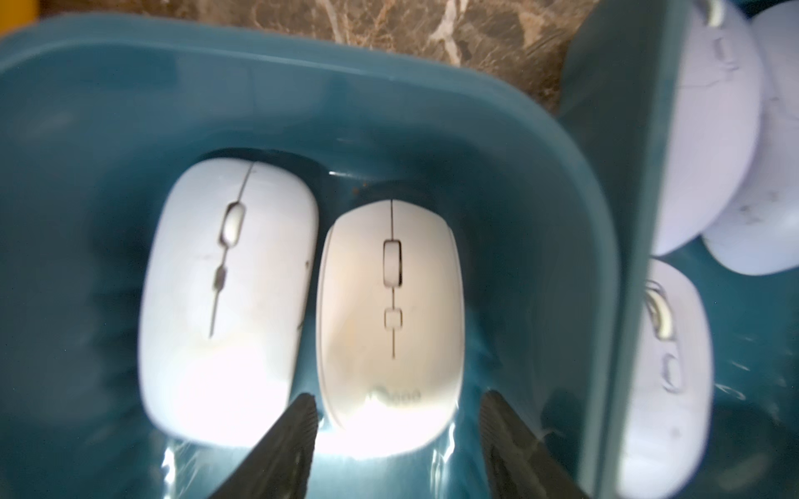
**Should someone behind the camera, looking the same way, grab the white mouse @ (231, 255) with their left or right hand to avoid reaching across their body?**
Left

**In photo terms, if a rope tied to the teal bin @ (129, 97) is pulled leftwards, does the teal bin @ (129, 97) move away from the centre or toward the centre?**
Away from the centre

